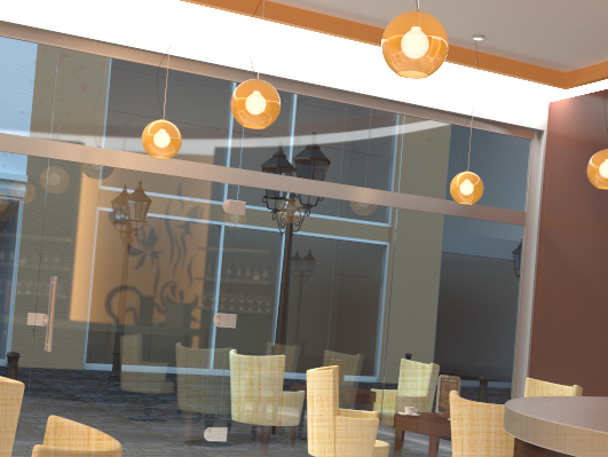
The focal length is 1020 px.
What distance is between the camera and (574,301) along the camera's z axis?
9.77 metres

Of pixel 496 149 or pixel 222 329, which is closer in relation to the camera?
pixel 222 329

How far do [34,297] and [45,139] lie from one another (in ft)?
4.17

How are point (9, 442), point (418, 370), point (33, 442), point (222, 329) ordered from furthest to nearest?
point (418, 370), point (222, 329), point (33, 442), point (9, 442)

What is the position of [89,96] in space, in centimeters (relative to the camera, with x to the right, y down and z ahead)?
(-175, -107, 852)

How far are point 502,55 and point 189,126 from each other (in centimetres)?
306

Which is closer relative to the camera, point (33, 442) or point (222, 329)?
point (33, 442)

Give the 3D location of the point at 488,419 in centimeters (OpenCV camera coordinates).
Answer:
(104, 108, 562)

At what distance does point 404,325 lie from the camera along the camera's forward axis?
9742 millimetres

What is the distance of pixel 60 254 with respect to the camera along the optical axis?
836cm

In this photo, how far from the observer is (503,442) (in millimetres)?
5574

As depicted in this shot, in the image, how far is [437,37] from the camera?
4.43m

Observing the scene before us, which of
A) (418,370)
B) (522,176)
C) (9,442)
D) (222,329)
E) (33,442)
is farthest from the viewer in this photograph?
(522,176)

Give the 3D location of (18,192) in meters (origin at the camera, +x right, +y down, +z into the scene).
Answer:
(-2.26, -0.27, 8.25)

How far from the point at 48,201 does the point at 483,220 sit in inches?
169

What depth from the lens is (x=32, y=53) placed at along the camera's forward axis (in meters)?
8.34

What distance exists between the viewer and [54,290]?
8264 millimetres

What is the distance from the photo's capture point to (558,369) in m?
9.87

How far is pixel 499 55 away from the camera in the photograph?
9.66m

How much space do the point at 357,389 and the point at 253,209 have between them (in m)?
1.98

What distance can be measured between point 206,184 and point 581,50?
3.61 m

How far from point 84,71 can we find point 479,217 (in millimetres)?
4080
